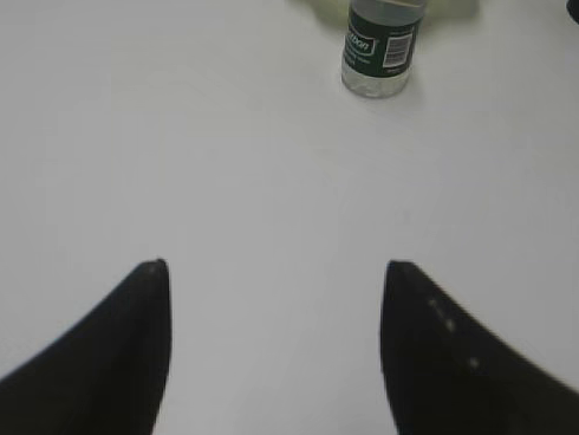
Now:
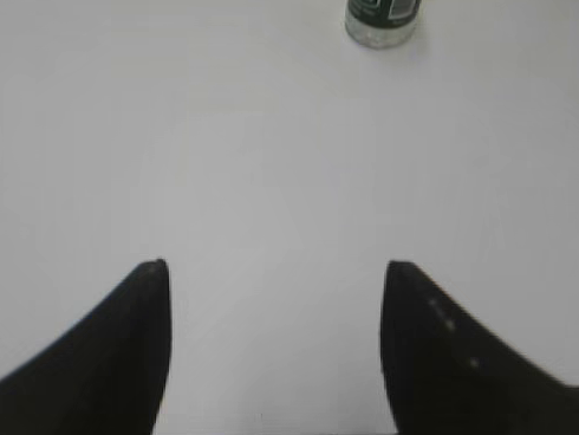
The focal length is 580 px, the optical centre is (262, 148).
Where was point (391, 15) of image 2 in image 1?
[386, 63]
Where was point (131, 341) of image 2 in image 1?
on the gripper
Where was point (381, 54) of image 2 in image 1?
[376, 102]
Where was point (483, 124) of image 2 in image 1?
[481, 169]
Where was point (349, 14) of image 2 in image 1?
[344, 65]
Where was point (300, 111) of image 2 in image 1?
[297, 156]
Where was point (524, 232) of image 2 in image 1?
[527, 274]
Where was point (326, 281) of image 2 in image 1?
[326, 325]
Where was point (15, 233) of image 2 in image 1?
[5, 276]
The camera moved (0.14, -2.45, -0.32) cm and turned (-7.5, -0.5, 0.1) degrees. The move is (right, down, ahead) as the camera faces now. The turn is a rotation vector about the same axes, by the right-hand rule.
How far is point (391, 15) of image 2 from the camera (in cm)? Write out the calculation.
Same point in image 1: (386, 63)
Lens distortion: small
Corrected for the turn = (386, 63) rotated by (7.5, 0.5, -0.1) degrees = (395, -17)
Shift in y = -17 - 15 = -32 px
Pixels from centre = -17 - 148 = -165 px
Depth = (focal length * move down - pixels from centre * move ahead) / shift = (580 * (-2.45) - (-165) * (-0.32)) / (-32) = (-1421 - 52.8) / (-32) = -1473.8 / (-32) = 46.1 cm
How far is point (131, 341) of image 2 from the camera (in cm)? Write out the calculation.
Same point in image 1: it moves with the camera, so can't triangulate
Estimated depth ~ 9.1 cm
